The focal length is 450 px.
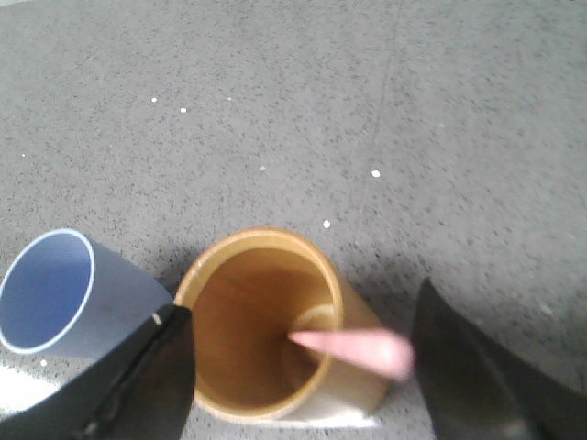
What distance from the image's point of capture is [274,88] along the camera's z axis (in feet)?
1.416

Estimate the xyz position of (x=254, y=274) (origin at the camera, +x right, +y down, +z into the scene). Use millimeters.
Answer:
(-19, 35, 240)

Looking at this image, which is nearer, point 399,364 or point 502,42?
point 399,364

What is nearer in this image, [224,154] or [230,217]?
[230,217]

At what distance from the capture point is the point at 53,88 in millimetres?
572

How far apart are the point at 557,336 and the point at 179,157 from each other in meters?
0.339

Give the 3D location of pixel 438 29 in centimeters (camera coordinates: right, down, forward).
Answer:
(12.7, -15.4, 38.9)

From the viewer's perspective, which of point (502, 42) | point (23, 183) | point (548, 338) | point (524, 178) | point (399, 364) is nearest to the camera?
point (399, 364)

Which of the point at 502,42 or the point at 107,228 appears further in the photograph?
the point at 107,228

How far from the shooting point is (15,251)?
18.46 inches

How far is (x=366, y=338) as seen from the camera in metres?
0.179

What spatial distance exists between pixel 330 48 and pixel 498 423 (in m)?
0.401

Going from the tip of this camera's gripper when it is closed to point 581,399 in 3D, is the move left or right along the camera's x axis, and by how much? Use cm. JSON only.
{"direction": "right", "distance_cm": 4.2}

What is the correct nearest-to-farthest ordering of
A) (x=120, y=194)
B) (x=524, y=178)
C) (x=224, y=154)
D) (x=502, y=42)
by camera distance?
1. (x=524, y=178)
2. (x=502, y=42)
3. (x=224, y=154)
4. (x=120, y=194)

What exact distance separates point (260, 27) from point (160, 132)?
0.152 m

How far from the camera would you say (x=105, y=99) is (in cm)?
52.2

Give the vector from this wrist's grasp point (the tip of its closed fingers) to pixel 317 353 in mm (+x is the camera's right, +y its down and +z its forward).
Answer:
(15, 63, 182)

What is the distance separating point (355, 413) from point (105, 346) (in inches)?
6.35

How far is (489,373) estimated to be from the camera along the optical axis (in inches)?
3.04

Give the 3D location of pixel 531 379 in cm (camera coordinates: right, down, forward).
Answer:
(4.0, 2.8, 7.5)

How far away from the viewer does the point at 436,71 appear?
37.1cm

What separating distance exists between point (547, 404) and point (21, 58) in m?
0.741

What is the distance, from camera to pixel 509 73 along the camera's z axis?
0.346m

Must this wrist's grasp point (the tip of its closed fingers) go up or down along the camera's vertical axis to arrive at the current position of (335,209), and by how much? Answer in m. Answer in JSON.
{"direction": "up", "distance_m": 0.032}

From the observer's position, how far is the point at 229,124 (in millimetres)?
434

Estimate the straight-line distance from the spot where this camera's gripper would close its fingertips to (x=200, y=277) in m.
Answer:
0.110

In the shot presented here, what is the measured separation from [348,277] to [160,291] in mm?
141
